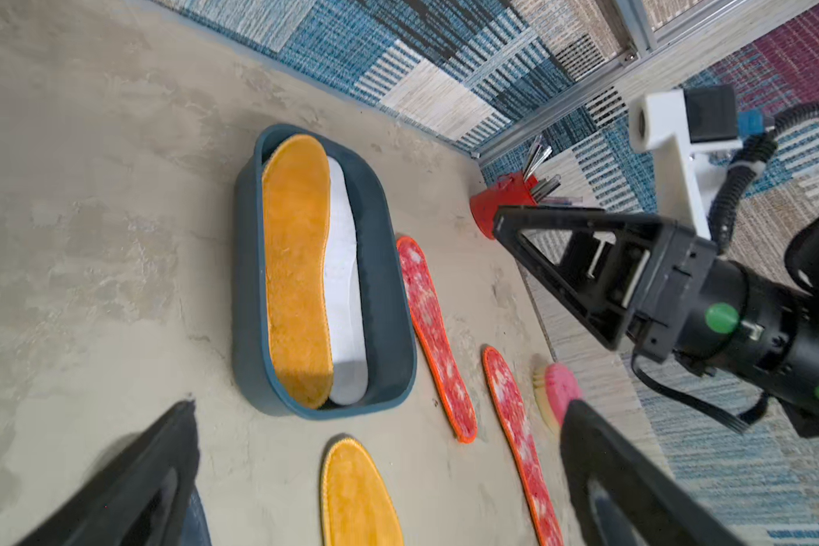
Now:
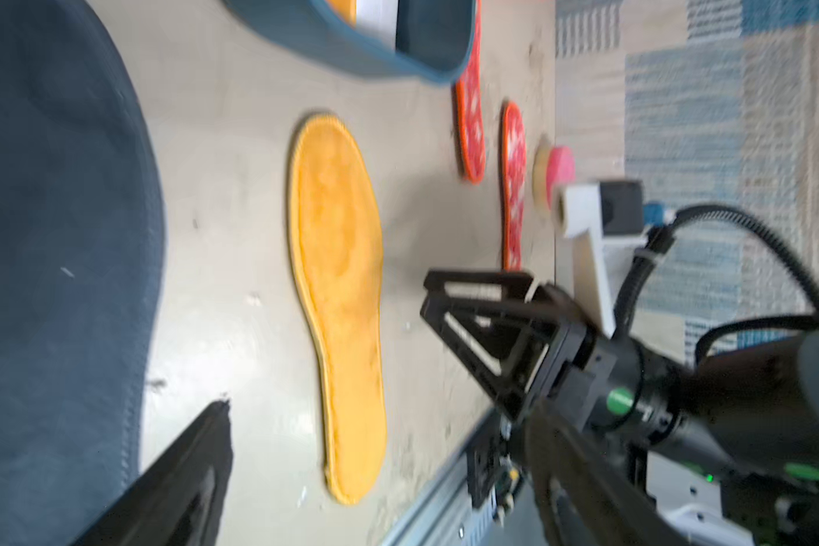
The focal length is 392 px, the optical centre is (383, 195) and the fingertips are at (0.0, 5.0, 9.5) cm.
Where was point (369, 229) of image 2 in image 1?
[388, 526]
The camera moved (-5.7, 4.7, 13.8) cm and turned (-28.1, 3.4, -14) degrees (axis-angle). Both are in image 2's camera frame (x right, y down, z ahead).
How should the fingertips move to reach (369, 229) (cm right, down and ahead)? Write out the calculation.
In image 1: (388, 526)
Lens distortion: small, but non-square pixels can throw off triangulation
Depth by eye ≈ 26.3 cm
Right of the camera = (x - centre x) · depth / focal length = (369 - 383) · 26.3 / 392 = -0.9 cm
Down from the camera = (y - centre y) · depth / focal length = (229 - 195) · 26.3 / 392 = 2.3 cm
Offset = (right, down, depth) - fingertips = (-0.9, 2.3, 26.3) - (0.0, 5.0, 9.5) = (-0.9, -2.7, 16.8) cm
Between the fingers? no
